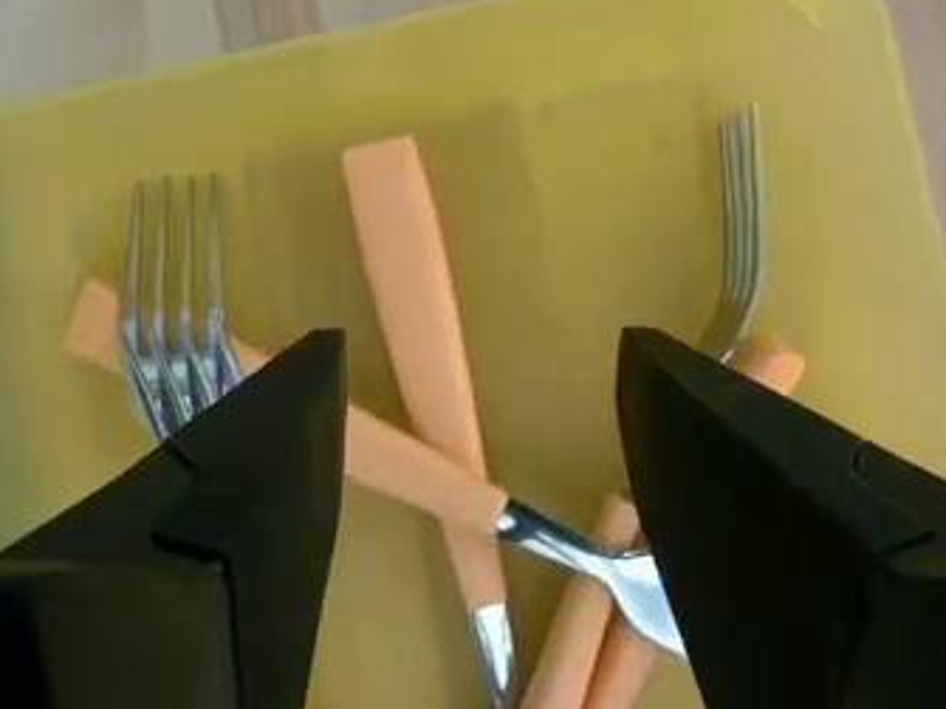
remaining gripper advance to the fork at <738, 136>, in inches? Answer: Approx. 4.6 in
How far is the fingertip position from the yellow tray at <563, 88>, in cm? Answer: Approx. 12.7 cm
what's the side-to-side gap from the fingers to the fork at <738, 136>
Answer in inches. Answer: Right 2.6 in
